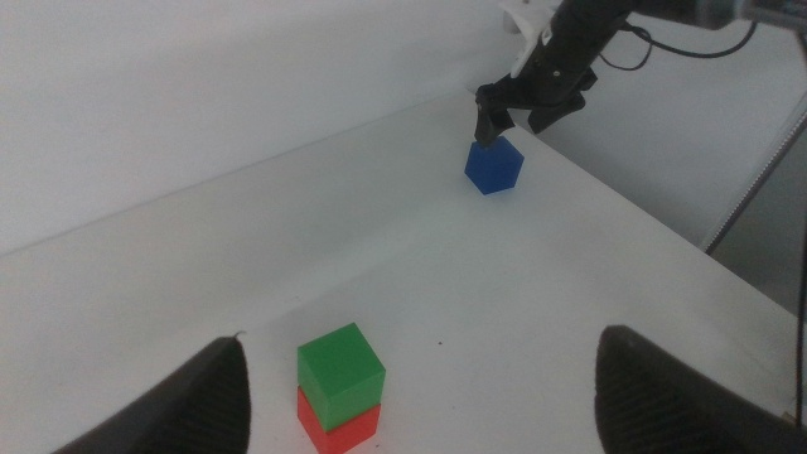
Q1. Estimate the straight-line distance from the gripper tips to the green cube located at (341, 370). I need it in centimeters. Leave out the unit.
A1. 31.7

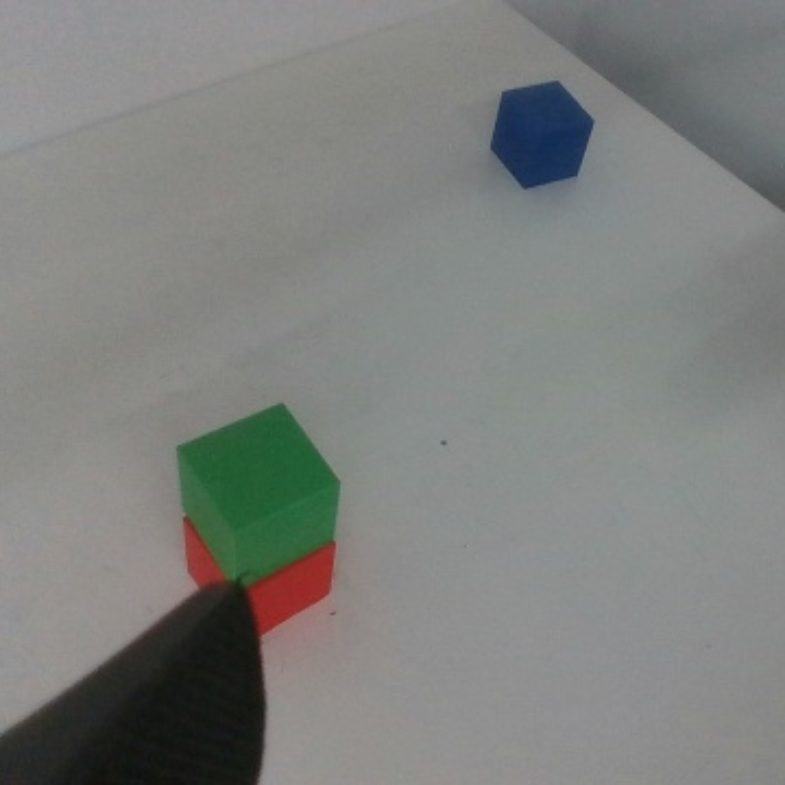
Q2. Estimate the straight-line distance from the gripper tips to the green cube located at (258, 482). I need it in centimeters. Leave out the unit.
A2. 31.6

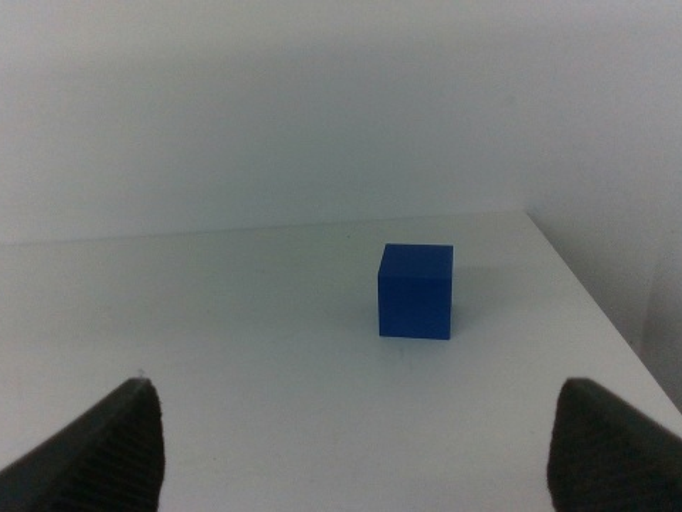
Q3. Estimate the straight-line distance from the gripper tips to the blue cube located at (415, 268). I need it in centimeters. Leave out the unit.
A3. 33.6

